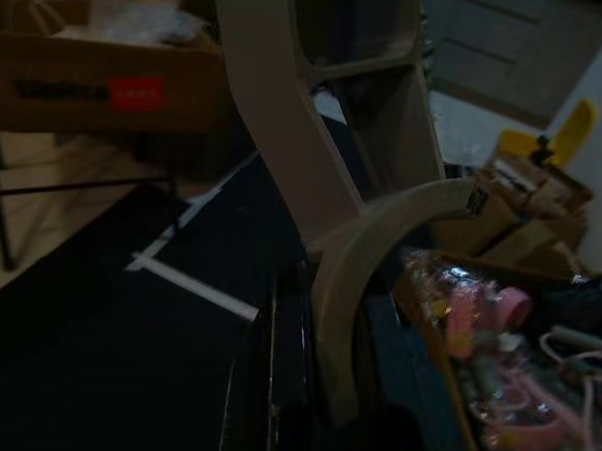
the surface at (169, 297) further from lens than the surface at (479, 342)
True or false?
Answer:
True
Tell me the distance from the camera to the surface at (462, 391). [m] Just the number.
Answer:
0.674
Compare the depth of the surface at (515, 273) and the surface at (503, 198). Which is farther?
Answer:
surface at (503, 198)
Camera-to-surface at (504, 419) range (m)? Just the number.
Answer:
0.616
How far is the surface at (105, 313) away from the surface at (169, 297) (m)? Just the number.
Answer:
0.142
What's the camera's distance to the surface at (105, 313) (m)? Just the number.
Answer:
0.961
